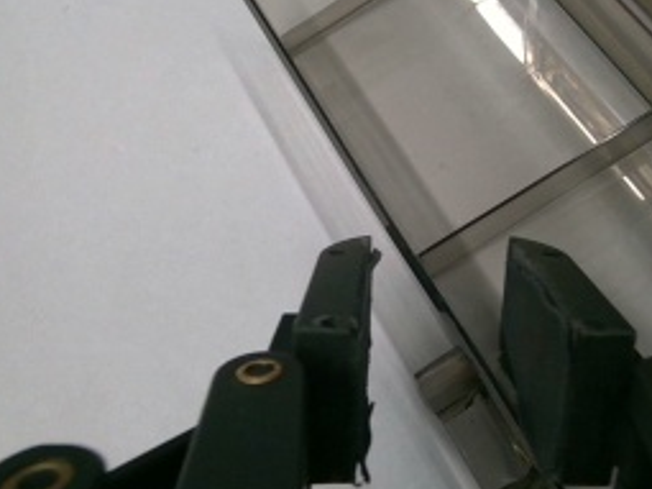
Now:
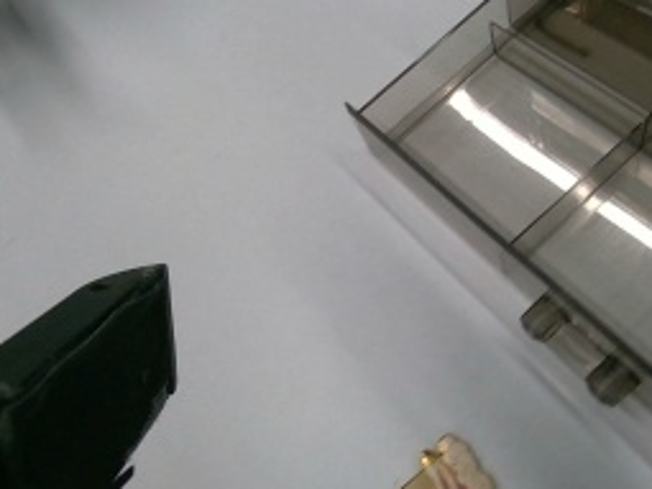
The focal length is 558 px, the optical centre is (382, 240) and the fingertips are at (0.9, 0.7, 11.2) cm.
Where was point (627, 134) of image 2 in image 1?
out of view
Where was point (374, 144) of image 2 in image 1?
[269, 40]
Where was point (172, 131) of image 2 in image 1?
out of view
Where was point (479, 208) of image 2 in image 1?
[407, 173]
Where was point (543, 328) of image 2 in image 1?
[445, 402]
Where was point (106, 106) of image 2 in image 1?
out of view
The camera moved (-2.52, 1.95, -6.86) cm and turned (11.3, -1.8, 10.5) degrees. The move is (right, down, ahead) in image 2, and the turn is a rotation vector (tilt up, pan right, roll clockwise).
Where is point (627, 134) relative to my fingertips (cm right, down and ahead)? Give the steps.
In image 1: out of view, so can't triangulate
Depth: about 18.1 cm
Right of the camera = (x - centre x) * depth / focal length = (627 - 382) * 18.1 / 558 = 7.9 cm
Down from the camera = (y - centre y) * depth / focal length = (134 - 240) * 18.1 / 558 = -3.4 cm
From the fingertips = (right, down, depth) - fingertips = (7.9, -3.4, 18.1) - (0.9, 0.7, 11.2) = (7.0, -4.1, 6.9) cm
Between the fingers? no
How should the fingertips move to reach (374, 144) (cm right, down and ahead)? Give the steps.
In image 1: (269, 40)
Lens distortion: small
Without the rotation = (269, 40) rotated by (-11.3, 1.8, -10.5) degrees = (269, 178)
Shift in x = 269 - 374 = -105 px
Pixels from centre = 269 - 382 = -113 px
Depth = (focal length * move right - pixels from centre * move ahead) / shift = (558 * (-2.52) - (-113) * (-6.86)) / (-105) = (-1406.16 - 775.18) / (-105) = -2181.34 / (-105) = 20.8 cm
Right of the camera = (x - centre x) * depth / focal length = (374 - 382) * 20.8 / 558 = -0.3 cm
Down from the camera = (y - centre y) * depth / focal length = (144 - 240) * 20.8 / 558 = -3.6 cm
From the fingertips = (right, down, depth) - fingertips = (-0.3, -3.6, 20.8) - (0.9, 0.7, 11.2) = (-1.2, -4.3, 9.6) cm
Between the fingers? no
